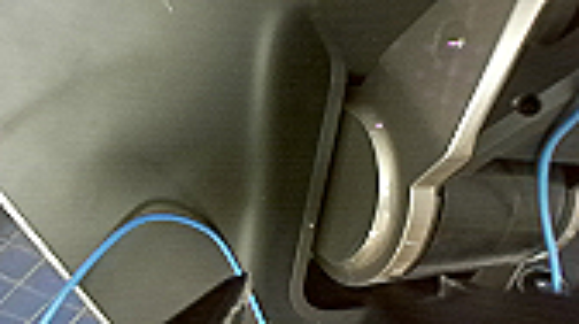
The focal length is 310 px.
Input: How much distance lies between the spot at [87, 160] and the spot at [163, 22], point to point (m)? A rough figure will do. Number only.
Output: 0.09
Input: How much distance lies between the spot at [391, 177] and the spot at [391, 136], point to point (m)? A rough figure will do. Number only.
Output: 0.02
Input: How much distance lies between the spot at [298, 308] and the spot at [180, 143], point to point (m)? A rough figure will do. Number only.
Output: 0.14
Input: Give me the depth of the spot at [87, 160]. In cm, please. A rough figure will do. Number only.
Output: 17
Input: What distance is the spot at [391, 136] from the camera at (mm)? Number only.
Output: 162
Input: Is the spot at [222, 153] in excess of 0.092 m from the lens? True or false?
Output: true
